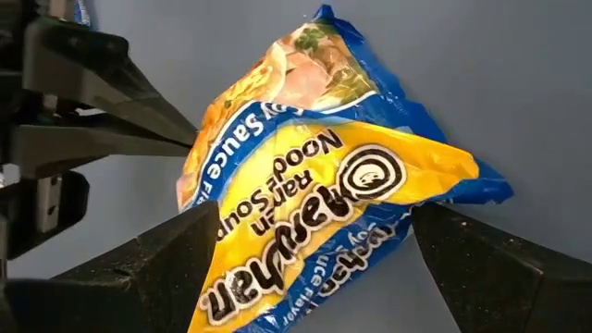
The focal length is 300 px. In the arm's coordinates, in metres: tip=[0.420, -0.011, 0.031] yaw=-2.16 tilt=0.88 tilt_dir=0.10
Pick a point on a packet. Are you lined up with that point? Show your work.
Packet: at (321, 153)
Going straight down, the gripper lands at: (323, 217)
Error right in the picture ≈ 0.002 m
Error up in the picture ≈ 0.022 m
Picture right, in the arm's axes = (cos(yaw), sin(yaw)) = (cos(-2.16), sin(-2.16)) = (-0.556, -0.831)
Picture up, in the arm's axes = (-sin(yaw), cos(yaw)) = (0.831, -0.556)
Move = error right × picture right + error up × picture up = 0.002 × (-0.556, -0.831) + 0.022 × (0.831, -0.556) = (0.017, -0.014) m
Target = tip + move = (0.420, -0.011) + (0.017, -0.014) = (0.437, -0.025) m
Distance to move = √(0.017² + (-0.014)²) = 0.022 m
Lined up (within 0.02 m)? 0.022 ≥ 0.02, so no
